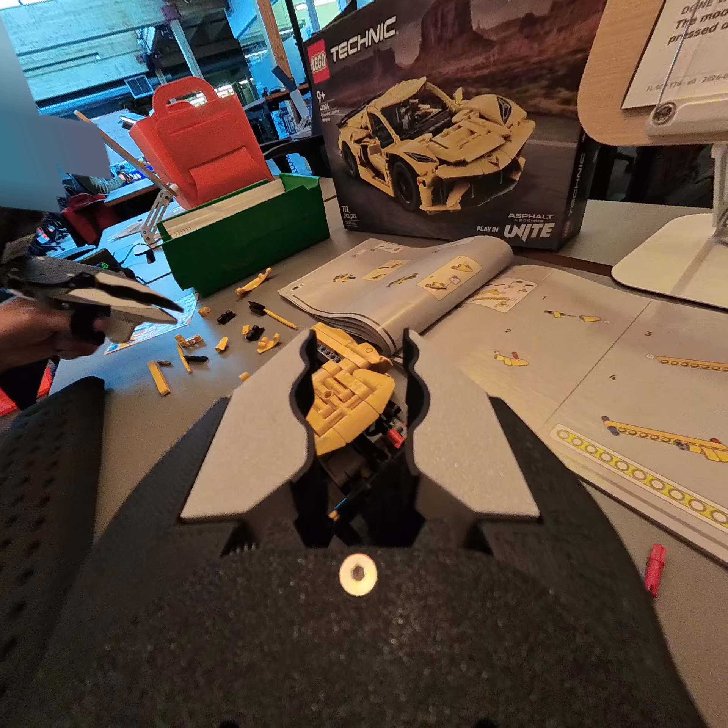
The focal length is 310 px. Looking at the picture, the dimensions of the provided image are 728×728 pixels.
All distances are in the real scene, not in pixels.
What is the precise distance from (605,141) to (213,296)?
21.05 inches

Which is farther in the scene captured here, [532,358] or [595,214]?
[595,214]

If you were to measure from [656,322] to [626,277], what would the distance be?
69mm

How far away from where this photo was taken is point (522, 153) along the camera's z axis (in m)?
0.323

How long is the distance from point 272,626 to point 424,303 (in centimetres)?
28.1

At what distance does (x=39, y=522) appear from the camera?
0.234 m

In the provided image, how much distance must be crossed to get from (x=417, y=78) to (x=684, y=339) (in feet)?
1.254

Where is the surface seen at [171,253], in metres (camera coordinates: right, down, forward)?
(-0.293, -0.168, 0.465)

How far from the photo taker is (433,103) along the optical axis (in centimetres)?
35.7

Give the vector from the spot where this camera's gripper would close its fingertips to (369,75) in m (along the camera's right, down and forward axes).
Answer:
(0.008, -0.355, 0.240)

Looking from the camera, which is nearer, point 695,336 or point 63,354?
point 695,336

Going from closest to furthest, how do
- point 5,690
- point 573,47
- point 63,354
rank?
point 5,690 → point 573,47 → point 63,354

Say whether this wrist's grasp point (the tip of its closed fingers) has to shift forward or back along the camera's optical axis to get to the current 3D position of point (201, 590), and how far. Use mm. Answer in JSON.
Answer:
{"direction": "back", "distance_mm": 105}

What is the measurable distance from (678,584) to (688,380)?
13.4cm

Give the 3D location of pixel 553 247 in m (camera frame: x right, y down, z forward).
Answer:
(0.221, -0.136, 0.356)

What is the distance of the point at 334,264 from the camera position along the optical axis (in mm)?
488

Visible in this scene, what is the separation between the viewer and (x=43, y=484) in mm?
261

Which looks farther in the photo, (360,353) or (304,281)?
(304,281)

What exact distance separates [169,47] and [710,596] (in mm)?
7862

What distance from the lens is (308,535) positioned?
0.189m

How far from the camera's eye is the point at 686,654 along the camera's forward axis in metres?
0.124

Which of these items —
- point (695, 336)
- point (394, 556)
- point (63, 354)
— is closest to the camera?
point (394, 556)

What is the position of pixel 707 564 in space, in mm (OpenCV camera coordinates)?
(159, 93, 142)

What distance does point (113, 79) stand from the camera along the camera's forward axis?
188.14 inches

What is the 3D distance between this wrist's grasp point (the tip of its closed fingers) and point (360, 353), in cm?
9.1

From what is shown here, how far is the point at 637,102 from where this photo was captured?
220 mm

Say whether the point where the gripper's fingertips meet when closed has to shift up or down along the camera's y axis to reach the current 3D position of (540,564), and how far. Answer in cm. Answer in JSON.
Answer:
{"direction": "down", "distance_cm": 5.1}
